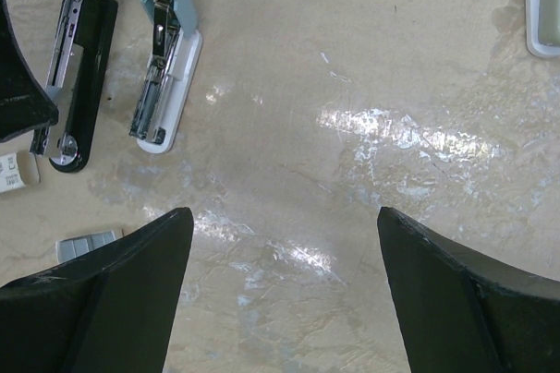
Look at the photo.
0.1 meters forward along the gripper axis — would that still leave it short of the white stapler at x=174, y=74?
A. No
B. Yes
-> B
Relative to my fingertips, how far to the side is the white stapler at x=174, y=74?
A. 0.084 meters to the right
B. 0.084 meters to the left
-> B
